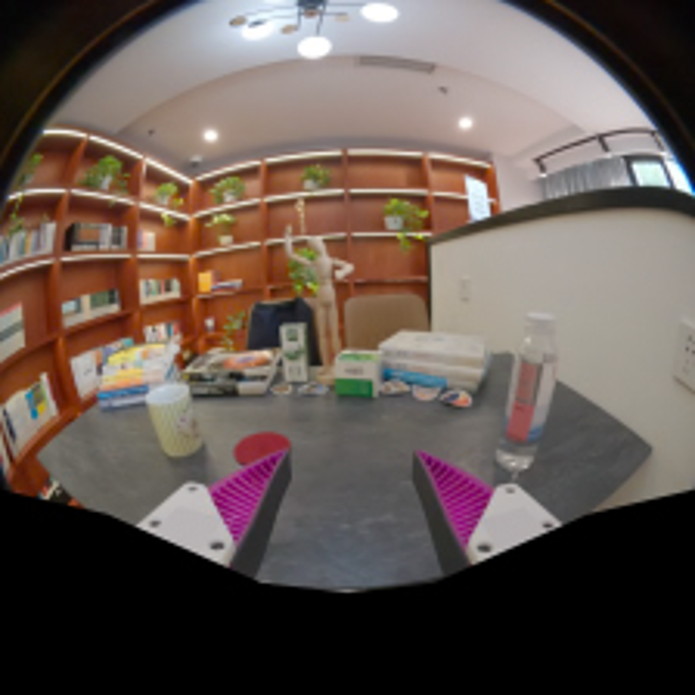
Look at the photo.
the desk at (342, 466) depth (mm)	304
the yellowish cup at (175, 420) distance from lens (mm)	284
distance between the desk at (342, 466) and the yellowish cup at (175, 420) (mm)	221
depth to the spot at pixel (240, 373) (mm)	529
the spot at pixel (398, 361) camera distance (mm)	530
